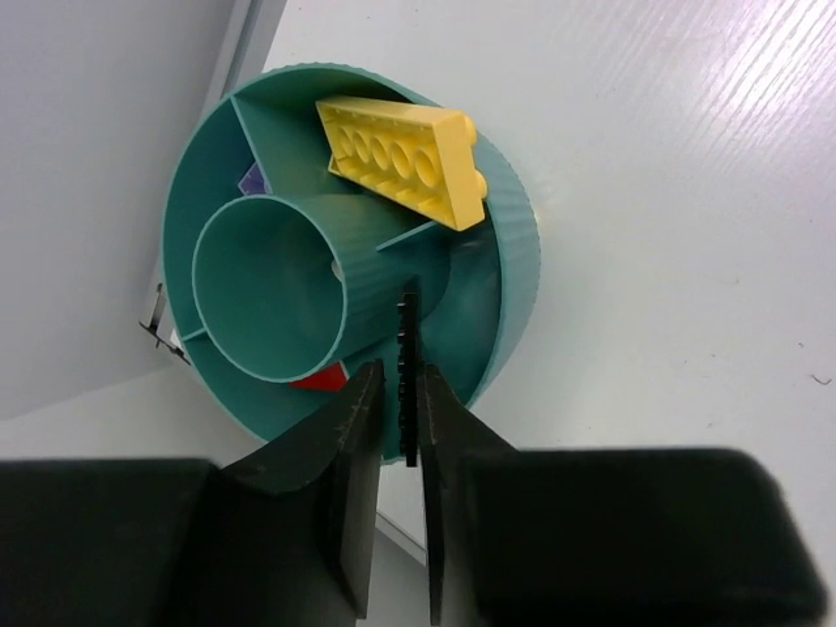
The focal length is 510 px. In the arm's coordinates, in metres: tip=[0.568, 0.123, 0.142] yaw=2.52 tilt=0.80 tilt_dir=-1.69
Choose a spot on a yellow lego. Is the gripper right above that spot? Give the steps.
Yellow lego: pixel (405, 150)
Going straight down, the gripper lands at: (518, 308)
Gap right in the picture ≈ -0.006 m
Gap up in the picture ≈ 0.066 m
Picture right, in the arm's axes = (cos(yaw), sin(yaw)) = (cos(2.52), sin(2.52)) = (-0.813, 0.582)
Picture up, in the arm's axes = (-sin(yaw), cos(yaw)) = (-0.582, -0.813)
Move = gap right * picture right + gap up * picture up = -0.006 * (-0.813, 0.582) + 0.066 * (-0.582, -0.813) = (-0.034, -0.057) m
Target = tip + move = (0.568, 0.123) + (-0.034, -0.057) = (0.534, 0.066) m
Distance to move = sqrt((-0.034)^2 + (-0.057)^2) = 0.066 m
Lined up (within 0.02 m)? 0.066 >= 0.02, so no
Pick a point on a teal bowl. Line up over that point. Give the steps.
Teal bowl: pixel (268, 312)
Going straight down, the gripper lands at: (518, 308)
Gap right in the picture ≈ -0.077 m
Gap up in the picture ≈ 0.008 m
Picture right, in the arm's axes = (cos(yaw), sin(yaw)) = (cos(2.52), sin(2.52)) = (-0.813, 0.582)
Picture up, in the arm's axes = (-sin(yaw), cos(yaw)) = (-0.582, -0.813)
Move = gap right * picture right + gap up * picture up = -0.077 * (-0.813, 0.582) + 0.008 * (-0.582, -0.813) = (0.058, -0.051) m
Target = tip + move = (0.568, 0.123) + (0.058, -0.051) = (0.626, 0.072) m
Distance to move = sqrt(0.058^2 + (-0.051)^2) = 0.077 m
Lined up to begin with (within 0.02 m)? 0.077 >= 0.02, so no
